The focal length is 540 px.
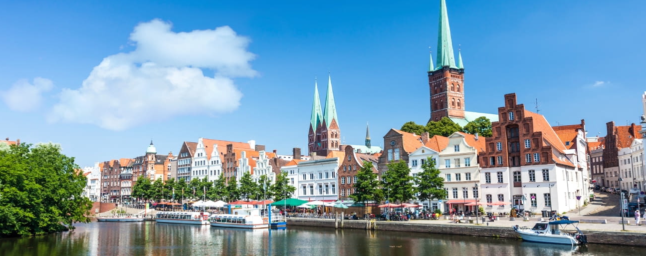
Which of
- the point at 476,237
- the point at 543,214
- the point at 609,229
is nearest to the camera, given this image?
the point at 609,229

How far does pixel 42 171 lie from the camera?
62.2m

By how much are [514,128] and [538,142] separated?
13.4ft

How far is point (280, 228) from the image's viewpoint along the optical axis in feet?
242

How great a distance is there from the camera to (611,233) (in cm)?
4399

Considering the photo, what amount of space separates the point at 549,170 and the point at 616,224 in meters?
16.4

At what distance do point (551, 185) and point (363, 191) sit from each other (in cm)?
2356

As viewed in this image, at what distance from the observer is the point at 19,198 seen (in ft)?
188

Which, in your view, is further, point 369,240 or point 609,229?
point 369,240

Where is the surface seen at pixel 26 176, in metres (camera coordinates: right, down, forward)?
(-32.40, 5.33, 59.38)

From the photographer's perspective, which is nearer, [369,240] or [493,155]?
[369,240]

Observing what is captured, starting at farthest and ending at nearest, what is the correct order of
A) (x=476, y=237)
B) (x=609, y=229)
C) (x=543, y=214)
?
(x=543, y=214)
(x=476, y=237)
(x=609, y=229)

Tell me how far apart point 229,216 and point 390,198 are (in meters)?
24.7

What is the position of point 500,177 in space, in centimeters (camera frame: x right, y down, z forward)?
(2330, 649, 7024)

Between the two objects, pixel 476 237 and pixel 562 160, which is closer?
pixel 476 237

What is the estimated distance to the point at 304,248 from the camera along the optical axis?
49.1 m

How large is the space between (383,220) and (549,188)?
2071 centimetres

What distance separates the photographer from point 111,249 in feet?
169

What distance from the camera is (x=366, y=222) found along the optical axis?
2612 inches

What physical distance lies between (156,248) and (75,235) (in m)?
22.1

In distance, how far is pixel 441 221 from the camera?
62.7 metres

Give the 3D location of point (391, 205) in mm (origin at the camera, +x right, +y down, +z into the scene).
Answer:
(8771, 9969, 68750)

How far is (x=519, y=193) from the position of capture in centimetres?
6834
